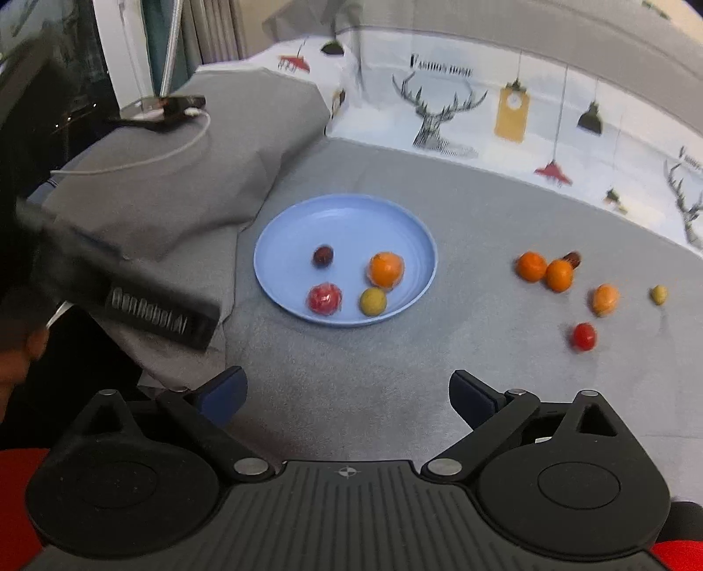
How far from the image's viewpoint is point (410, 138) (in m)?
0.568

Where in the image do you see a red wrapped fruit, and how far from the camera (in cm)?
(324,299), 30.4 cm

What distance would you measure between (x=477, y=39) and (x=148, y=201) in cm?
62.1

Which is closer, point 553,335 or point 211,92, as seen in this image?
point 553,335

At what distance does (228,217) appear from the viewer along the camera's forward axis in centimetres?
36.1

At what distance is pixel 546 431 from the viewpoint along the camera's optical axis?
0.079 m

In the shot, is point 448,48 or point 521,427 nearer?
point 521,427

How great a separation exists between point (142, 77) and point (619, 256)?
4.202 feet

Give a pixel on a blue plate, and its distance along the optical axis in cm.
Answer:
(307, 219), 39.8 cm

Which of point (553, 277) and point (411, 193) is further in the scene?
point (411, 193)

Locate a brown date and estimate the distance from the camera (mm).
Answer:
[323,256], 343 mm

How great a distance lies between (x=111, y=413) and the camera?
70mm

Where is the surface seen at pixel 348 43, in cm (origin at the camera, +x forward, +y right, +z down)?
(54.7, -0.5, -53.3)

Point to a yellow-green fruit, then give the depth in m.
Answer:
(374, 301), 0.308 m

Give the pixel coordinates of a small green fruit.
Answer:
[658,294]

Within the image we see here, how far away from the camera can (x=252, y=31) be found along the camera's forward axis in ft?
2.533

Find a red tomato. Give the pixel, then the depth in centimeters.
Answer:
[584,337], 27.2 centimeters

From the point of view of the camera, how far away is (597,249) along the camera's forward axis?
1.240 feet

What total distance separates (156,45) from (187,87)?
512 mm

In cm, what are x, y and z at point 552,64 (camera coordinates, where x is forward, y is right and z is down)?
(41.8, 38.5, -43.7)

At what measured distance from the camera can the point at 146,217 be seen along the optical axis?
0.869ft

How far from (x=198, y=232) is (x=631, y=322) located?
529mm

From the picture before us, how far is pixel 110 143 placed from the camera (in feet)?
0.925
